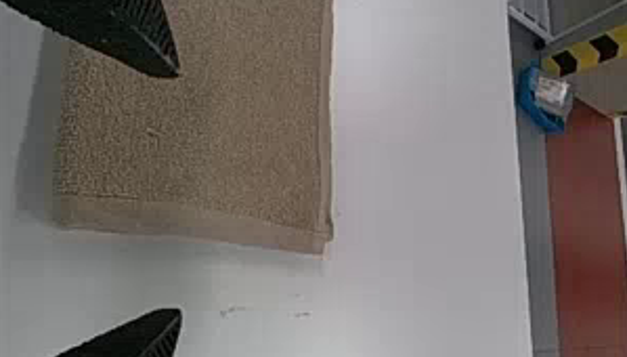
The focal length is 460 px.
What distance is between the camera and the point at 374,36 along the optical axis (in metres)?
0.39

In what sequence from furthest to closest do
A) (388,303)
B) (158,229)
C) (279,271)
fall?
(388,303) > (279,271) > (158,229)

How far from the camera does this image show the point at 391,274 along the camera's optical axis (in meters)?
0.35

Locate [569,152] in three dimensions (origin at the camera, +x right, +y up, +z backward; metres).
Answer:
(1.340, 0.139, -2.258)

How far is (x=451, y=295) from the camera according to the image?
38.0cm

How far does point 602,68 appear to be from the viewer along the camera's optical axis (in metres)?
2.11

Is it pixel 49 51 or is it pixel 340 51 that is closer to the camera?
pixel 49 51

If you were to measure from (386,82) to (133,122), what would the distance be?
0.21 m

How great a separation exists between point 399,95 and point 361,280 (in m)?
0.16

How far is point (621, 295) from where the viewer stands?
2299 mm

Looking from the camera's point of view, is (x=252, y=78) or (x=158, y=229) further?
(x=252, y=78)

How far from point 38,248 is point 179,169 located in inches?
3.02

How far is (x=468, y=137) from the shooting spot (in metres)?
0.43

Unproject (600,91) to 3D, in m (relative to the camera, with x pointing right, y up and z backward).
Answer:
(1.548, 0.472, -2.311)

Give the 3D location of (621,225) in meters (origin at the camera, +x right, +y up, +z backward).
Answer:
(1.786, -0.272, -2.450)

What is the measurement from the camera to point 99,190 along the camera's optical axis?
9.40 inches

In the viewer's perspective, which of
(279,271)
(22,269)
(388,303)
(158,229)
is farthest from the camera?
(388,303)

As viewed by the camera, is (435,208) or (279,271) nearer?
(279,271)

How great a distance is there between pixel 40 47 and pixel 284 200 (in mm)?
152

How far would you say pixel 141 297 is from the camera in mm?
248

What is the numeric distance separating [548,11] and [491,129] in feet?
7.14

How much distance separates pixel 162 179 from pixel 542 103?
6.942ft

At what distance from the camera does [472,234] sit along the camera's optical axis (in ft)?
1.34
